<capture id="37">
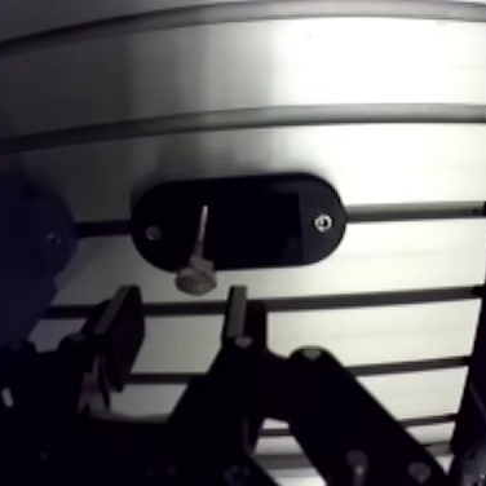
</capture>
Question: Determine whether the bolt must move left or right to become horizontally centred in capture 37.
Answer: left

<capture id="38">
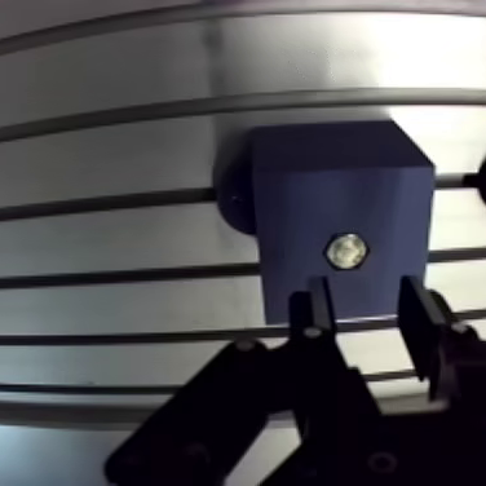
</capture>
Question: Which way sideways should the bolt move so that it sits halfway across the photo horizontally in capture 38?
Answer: left

